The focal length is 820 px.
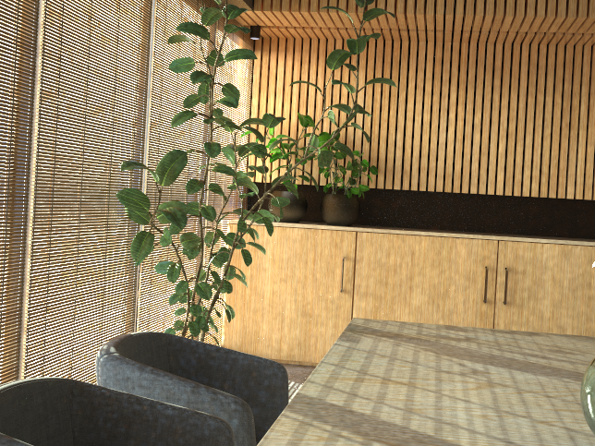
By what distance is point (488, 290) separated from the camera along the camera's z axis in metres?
7.11

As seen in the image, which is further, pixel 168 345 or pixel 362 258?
pixel 362 258

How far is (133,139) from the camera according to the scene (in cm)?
530

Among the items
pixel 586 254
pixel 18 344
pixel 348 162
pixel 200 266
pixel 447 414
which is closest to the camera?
pixel 447 414

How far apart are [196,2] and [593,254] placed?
3897 mm

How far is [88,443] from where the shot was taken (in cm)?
249

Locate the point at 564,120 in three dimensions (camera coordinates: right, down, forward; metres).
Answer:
(2.48, -0.95, 7.55)

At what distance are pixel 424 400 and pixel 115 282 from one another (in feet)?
10.7

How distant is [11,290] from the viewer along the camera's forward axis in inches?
147

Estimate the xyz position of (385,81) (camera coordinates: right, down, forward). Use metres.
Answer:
(0.57, -0.92, 5.27)

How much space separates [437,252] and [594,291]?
1.36 m

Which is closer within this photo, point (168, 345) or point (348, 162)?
point (168, 345)

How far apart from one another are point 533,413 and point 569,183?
5.60 m

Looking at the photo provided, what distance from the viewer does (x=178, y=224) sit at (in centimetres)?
466

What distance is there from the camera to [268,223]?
18.1 feet

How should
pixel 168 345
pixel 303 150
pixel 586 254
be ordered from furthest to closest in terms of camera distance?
pixel 303 150
pixel 586 254
pixel 168 345

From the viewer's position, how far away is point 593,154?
7516 mm

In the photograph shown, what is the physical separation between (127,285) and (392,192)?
3.60 metres

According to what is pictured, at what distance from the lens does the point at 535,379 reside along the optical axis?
9.23 feet

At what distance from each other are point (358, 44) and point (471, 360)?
2.64 meters

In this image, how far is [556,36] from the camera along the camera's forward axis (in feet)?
23.5

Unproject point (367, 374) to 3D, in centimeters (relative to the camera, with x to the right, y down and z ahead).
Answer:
(23, 51, 276)

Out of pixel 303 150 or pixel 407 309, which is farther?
pixel 303 150
